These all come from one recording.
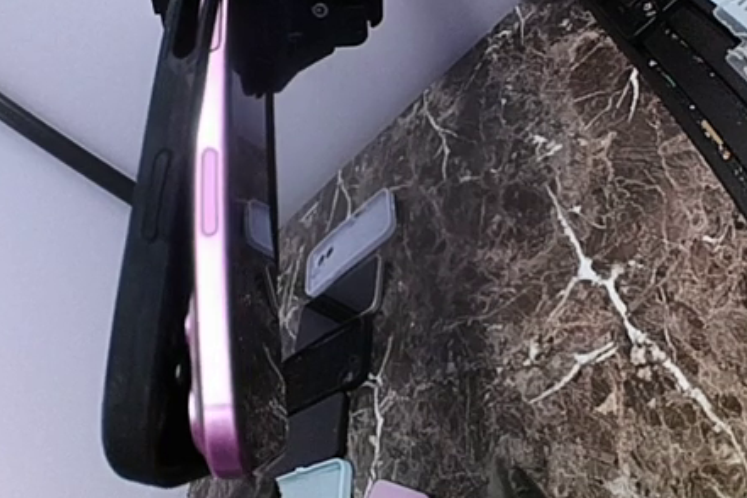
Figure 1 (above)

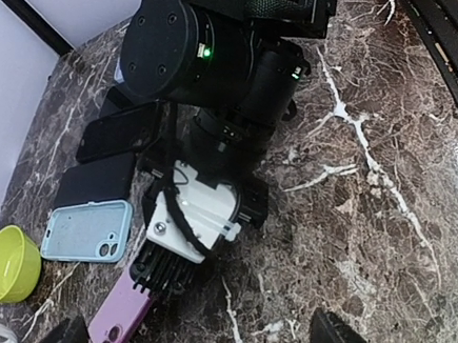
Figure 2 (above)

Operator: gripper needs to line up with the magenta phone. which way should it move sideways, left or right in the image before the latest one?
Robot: left
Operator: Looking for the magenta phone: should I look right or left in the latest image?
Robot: left
